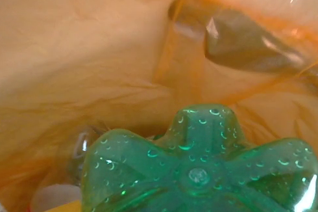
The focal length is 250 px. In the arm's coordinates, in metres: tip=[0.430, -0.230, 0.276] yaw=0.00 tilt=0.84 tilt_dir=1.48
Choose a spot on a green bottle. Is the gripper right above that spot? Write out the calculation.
Green bottle: at (200, 194)
Where the gripper would land: (193, 199)
Error right in the picture ≈ -0.002 m
Error up in the picture ≈ 0.000 m
Picture right, in the arm's axes = (cos(yaw), sin(yaw)) = (cos(0.00), sin(0.00)) = (1.000, 0.000)
Picture up, in the arm's axes = (-sin(yaw), cos(yaw)) = (0.000, 1.000)
Move = error right × picture right + error up × picture up = -0.002 × (1.000, 0.000) + 0.000 × (0.000, 1.000) = (-0.002, 0.000) m
Target = tip + move = (0.430, -0.230) + (-0.002, 0.000) = (0.428, -0.230) m
Length of the move = √((-0.002)² + 0.000²) = 0.002 m
Lined up (within 0.02 m)? 0.002 < 0.02, so yes
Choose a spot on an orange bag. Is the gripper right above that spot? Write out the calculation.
Orange bag: at (84, 51)
Where the gripper would land: (193, 199)
Error right in the picture ≈ -0.056 m
Error up in the picture ≈ 0.074 m
Picture right, in the arm's axes = (cos(yaw), sin(yaw)) = (cos(0.00), sin(0.00)) = (1.000, 0.000)
Picture up, in the arm's axes = (-sin(yaw), cos(yaw)) = (0.000, 1.000)
Move = error right × picture right + error up × picture up = -0.056 × (1.000, 0.000) + 0.074 × (0.000, 1.000) = (-0.056, 0.074) m
Target = tip + move = (0.430, -0.230) + (-0.056, 0.074) = (0.374, -0.156) m
Length of the move = √((-0.056)² + 0.074²) = 0.093 m
Lined up (within 0.02 m)? 0.093 ≥ 0.02, so no
